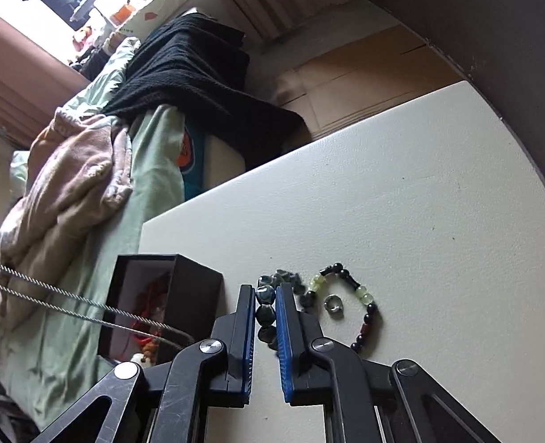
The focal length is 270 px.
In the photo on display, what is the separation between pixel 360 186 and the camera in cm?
21.5

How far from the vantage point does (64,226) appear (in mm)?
405

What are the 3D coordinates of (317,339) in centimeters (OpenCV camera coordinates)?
(1.5, 3.7, 8.1)

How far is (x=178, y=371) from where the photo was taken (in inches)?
2.50

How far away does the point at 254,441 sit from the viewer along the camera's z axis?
0.165m

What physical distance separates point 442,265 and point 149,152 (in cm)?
50.4

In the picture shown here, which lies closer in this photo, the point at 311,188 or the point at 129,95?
the point at 311,188

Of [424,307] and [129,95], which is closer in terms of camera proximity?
[424,307]

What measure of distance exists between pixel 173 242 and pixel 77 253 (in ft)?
1.035

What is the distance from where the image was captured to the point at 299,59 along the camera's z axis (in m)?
1.107

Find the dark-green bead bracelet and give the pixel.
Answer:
[265,313]

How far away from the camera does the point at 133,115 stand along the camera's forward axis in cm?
56.1

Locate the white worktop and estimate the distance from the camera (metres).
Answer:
(414,202), 0.185 metres

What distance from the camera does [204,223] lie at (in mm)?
292

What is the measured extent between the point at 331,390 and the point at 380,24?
4.507 feet

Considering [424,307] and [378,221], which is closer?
[424,307]

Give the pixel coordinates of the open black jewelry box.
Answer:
(165,300)

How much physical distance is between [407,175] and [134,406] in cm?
21.8

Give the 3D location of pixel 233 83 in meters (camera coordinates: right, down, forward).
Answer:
(-0.142, -0.514, 0.924)

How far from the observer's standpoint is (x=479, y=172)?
0.530 feet
